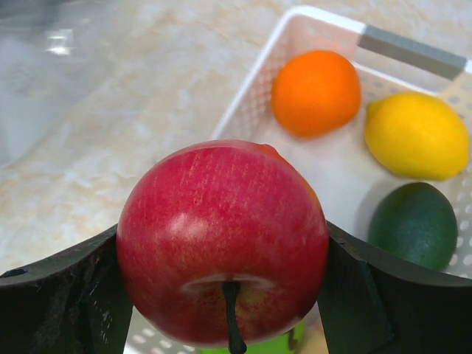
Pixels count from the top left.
[INFO] fingertip approach distance the lemon at (x=417, y=136): 88mm
[INFO] fingertips to the white basket at (x=349, y=182): 171mm
[INFO] the lemon at (x=417, y=136) L/R of the jaws: right
[INFO] the red apple at (x=222, y=213) fingertip range: 68mm
